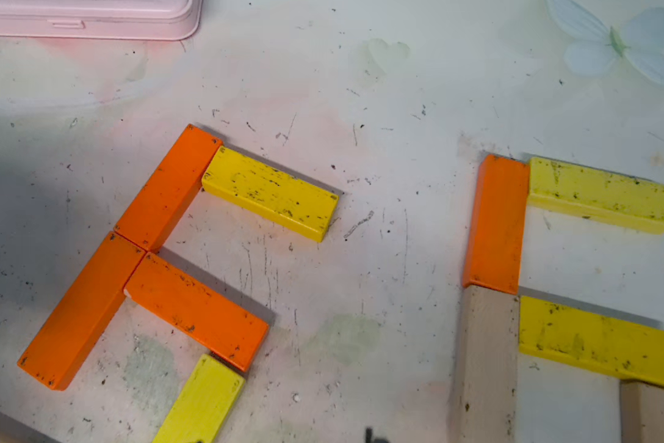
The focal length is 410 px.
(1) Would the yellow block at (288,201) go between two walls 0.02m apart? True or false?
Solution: false
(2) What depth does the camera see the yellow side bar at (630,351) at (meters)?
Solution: 0.235m
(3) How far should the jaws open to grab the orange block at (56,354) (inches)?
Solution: 1.3in
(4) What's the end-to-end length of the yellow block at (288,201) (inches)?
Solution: 3.6in
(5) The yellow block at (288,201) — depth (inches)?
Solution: 10.9in
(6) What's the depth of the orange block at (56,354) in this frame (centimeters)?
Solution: 24.2cm
